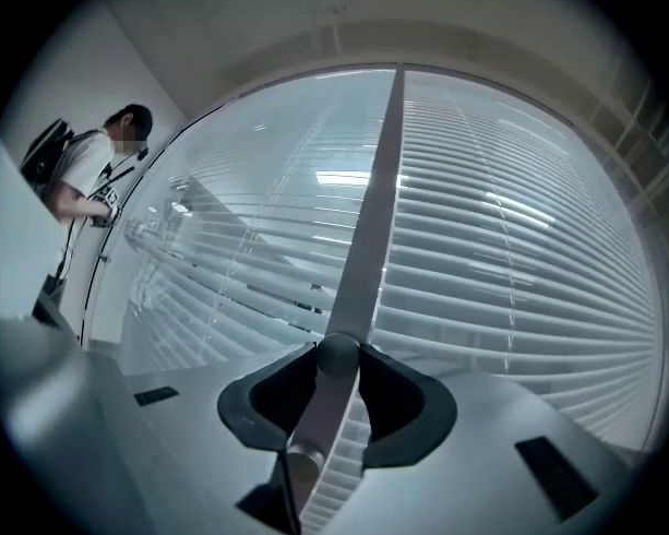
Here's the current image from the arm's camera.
Please give distance of the spot at (337, 355) from the point at (474, 296). -> 129 millimetres.
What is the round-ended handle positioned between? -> The two black gripper jaws
How far back from the lens is the point at (365, 116)? -> 259 millimetres.
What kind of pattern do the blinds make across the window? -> Parallel horizontal stripes
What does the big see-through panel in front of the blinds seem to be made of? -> It seems to be made of glass, since it is clear and shows reflections of lights.
Tell me how far into the scene the point at (370, 258) sits, measured from the camera. -> 137 millimetres.
